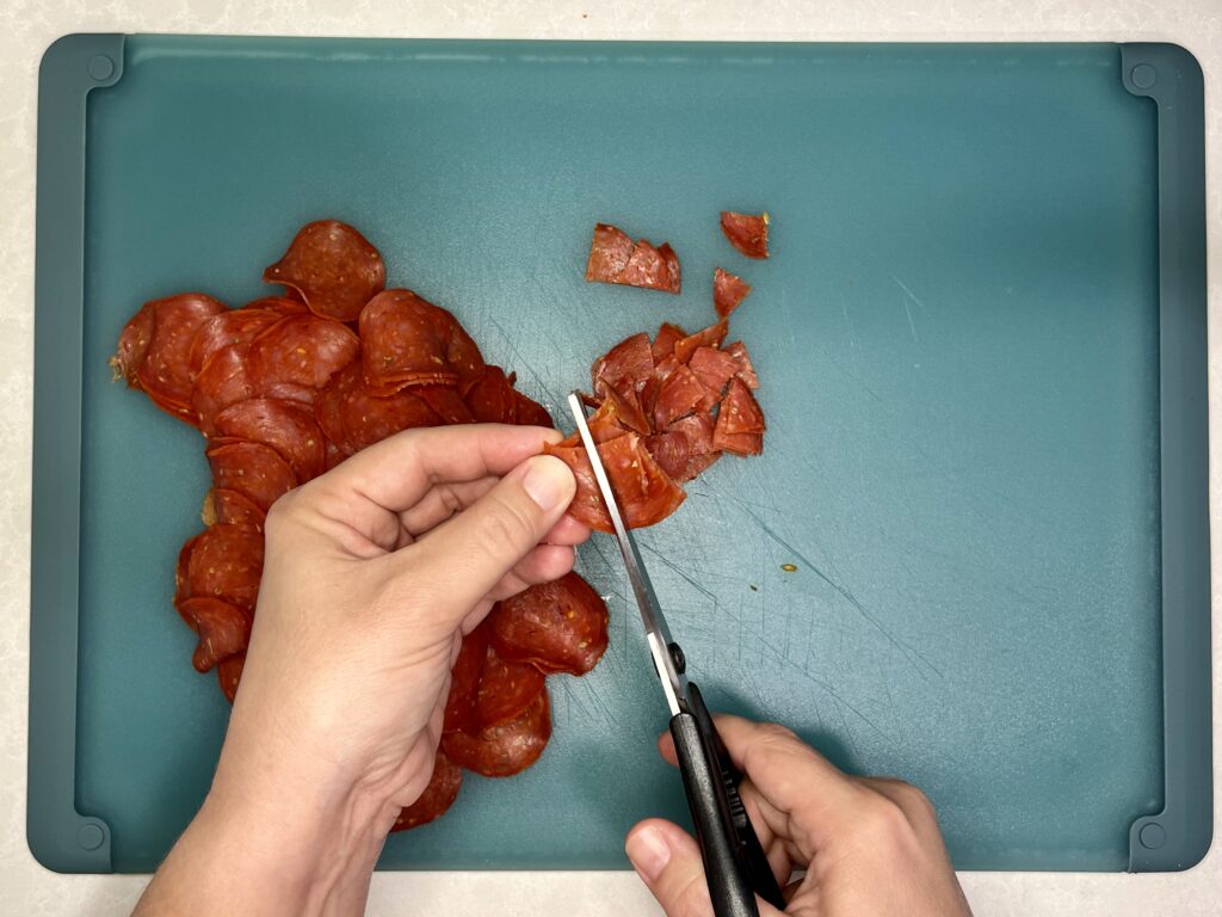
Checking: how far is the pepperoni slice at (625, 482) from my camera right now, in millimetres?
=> 475 millimetres.
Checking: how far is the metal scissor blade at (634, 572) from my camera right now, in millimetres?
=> 481 millimetres.
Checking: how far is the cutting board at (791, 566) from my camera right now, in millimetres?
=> 523 millimetres.
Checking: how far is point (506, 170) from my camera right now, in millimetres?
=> 526 millimetres.
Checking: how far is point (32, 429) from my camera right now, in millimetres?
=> 524 millimetres.
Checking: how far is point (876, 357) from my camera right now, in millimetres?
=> 525 millimetres.
